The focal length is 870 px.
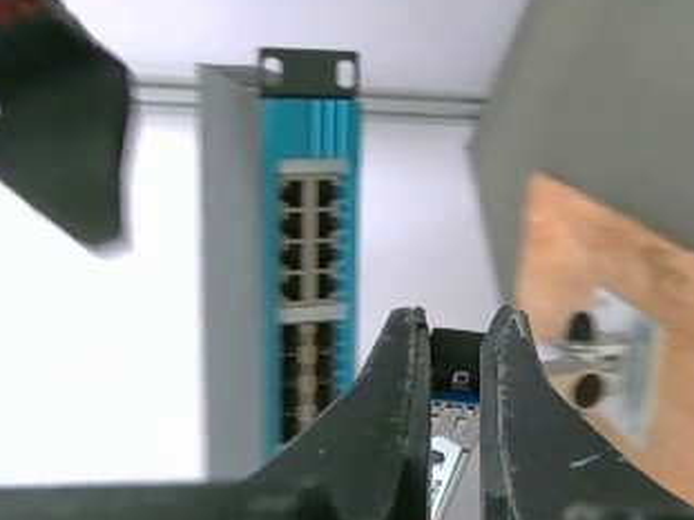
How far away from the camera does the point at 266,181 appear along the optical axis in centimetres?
37.4

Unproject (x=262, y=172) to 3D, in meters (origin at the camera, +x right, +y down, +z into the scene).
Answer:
(-0.035, -0.037, 0.373)

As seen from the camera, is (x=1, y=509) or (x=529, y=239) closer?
(x=1, y=509)

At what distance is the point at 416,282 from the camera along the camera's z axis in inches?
37.85

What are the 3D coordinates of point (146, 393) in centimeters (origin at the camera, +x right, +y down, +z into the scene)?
(-18.9, 12.7, 86.9)

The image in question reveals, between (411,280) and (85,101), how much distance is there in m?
0.645

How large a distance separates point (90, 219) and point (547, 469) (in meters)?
0.272

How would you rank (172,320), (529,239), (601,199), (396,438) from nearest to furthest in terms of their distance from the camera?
(396,438)
(601,199)
(529,239)
(172,320)

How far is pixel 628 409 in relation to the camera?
0.649m

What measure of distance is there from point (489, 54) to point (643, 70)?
37.4 centimetres

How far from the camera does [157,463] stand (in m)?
0.847

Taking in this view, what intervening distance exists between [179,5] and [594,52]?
42.8 cm

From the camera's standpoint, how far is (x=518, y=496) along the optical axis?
75mm

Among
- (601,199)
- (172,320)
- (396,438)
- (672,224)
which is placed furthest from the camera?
(172,320)

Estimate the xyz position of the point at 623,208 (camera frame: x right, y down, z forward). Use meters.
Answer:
(0.220, -0.041, 0.671)

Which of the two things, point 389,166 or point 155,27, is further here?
point 389,166

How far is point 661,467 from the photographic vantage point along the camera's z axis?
0.600 m

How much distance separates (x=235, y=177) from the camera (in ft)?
1.516

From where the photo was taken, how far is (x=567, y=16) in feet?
2.539

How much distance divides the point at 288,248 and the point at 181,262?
56.0 cm

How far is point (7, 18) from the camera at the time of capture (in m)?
0.318

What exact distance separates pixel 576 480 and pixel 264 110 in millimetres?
302

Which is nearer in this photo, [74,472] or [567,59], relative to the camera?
[567,59]
